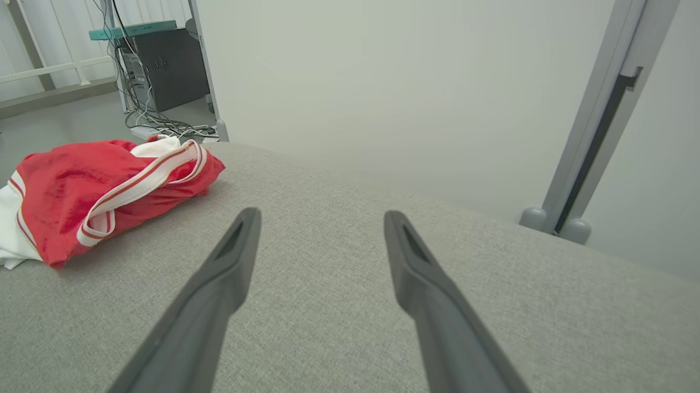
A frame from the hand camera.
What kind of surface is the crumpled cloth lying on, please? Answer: It is lying on a flat, grey surface with a fabric-like texture.
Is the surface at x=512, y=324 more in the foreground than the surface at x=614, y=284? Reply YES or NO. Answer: YES
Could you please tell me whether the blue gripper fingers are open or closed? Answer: They're open, but grey, not blue.
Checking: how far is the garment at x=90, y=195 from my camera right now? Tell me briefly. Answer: Depth: 0.276 m.
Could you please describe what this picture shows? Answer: A gripper's two grey fingers reach over a grey fabric-like surface with a crumpled red-and-white garment on the left, white panels behind it, and a dark computer-like box with cables in the background.
